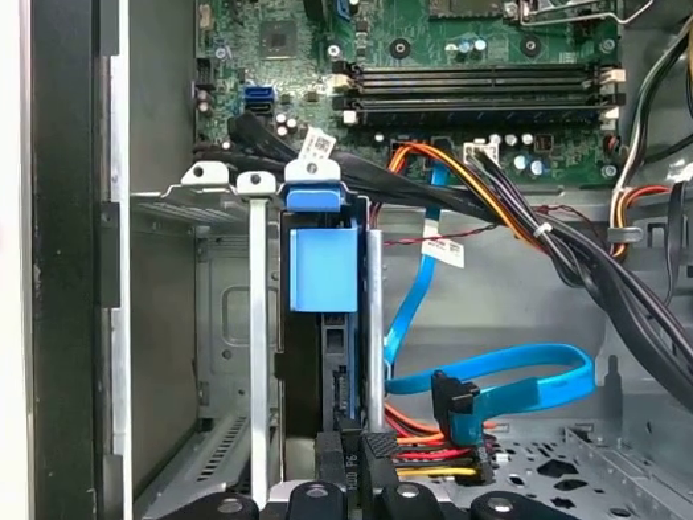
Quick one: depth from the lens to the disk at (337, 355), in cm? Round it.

Around 17cm.

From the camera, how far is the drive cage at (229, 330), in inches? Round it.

Around 13in.

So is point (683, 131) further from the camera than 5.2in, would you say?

Yes.

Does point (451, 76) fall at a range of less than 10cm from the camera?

No.

